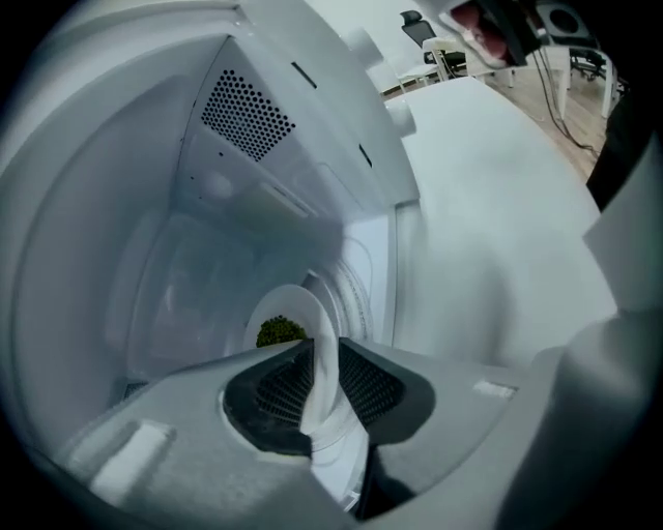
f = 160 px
Which is farther from the spot the photo was taken from, the surface at (456, 297) or the surface at (452, 241)? the surface at (452, 241)
Depth to the green food, please. Round it. 14cm
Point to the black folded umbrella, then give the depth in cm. can't see any black folded umbrella
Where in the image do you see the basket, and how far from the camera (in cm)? not visible
Could you estimate how far the surface at (388, 228) is from the camera? Round it. 15cm
